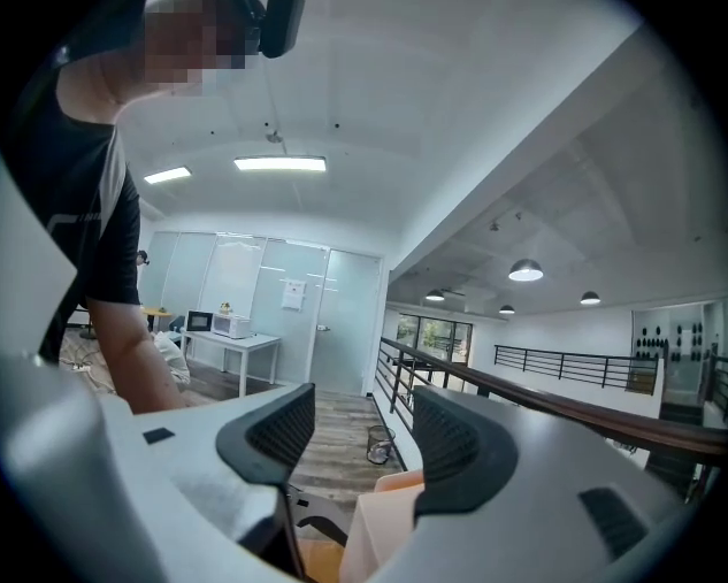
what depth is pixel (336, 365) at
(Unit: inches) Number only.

103.2

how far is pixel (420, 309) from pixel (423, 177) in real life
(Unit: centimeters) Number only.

450.0

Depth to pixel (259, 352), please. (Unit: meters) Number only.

2.445

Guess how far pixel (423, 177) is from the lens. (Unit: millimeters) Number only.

1958

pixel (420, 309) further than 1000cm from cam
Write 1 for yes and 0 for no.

0

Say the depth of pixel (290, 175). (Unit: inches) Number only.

95.6

